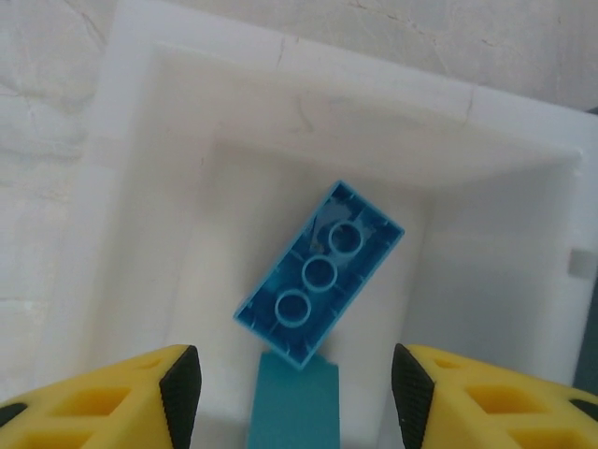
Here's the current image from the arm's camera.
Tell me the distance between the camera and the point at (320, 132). Roughly 11.1 cm
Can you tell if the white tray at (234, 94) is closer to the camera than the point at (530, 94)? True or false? True
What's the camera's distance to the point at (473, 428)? Roughly 5.4 cm
